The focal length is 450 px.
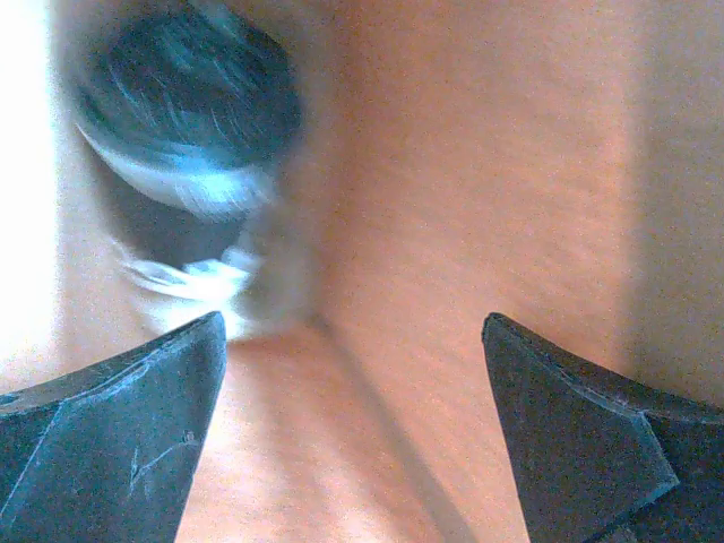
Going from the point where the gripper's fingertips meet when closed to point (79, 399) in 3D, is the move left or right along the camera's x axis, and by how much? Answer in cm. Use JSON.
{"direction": "left", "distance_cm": 4.6}

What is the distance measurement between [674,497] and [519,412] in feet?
0.189

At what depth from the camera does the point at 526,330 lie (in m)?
0.123

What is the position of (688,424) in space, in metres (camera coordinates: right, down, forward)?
(0.041, 0.020, 0.056)

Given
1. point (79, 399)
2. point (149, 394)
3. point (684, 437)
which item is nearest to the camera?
point (684, 437)

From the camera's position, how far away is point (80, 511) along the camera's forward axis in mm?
77

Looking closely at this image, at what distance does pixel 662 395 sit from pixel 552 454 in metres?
0.026

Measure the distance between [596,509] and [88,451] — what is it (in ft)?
0.295

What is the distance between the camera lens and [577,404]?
8.3cm

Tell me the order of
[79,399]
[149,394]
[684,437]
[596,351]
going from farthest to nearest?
[596,351] → [149,394] → [79,399] → [684,437]

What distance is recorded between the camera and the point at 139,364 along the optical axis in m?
0.097

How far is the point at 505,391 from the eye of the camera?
12.9cm

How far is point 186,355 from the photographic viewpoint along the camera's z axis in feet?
0.385

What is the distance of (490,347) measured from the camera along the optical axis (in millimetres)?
145

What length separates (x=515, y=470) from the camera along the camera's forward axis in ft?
0.396

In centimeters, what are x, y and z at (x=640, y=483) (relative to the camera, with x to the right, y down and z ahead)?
(3.9, 3.1, 6.4)

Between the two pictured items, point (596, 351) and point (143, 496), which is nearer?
point (143, 496)

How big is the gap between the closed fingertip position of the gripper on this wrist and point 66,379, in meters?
0.082

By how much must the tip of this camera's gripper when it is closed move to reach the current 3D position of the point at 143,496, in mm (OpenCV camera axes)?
(-44, 31, -53)

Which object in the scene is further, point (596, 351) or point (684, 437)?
point (596, 351)

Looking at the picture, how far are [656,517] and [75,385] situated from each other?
10.2 centimetres

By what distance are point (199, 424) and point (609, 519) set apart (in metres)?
0.103

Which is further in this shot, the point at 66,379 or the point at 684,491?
the point at 66,379

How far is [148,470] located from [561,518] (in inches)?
3.52

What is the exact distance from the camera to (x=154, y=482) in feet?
0.332

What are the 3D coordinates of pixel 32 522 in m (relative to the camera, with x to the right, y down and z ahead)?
(-0.053, 0.040, 0.069)
